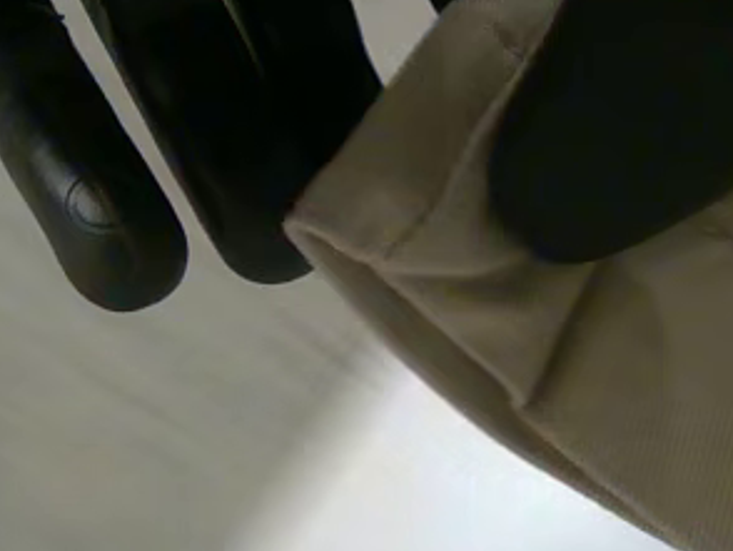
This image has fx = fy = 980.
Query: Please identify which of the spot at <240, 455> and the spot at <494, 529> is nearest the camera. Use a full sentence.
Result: Between the spot at <494, 529> and the spot at <240, 455>, the nearer to the camera turns out to be the spot at <494, 529>.
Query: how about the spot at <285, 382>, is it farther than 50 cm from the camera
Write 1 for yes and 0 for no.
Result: 1
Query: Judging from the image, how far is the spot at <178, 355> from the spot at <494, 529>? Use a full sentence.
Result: The estimated distance from the spot at <494, 529> to the spot at <178, 355> is 25.7 cm.
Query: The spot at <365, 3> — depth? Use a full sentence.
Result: From the viewpoint of this photo, the spot at <365, 3> is 68.2 cm away.
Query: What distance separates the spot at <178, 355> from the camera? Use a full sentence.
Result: In camera coordinates, the spot at <178, 355> has a depth of 62.6 cm.
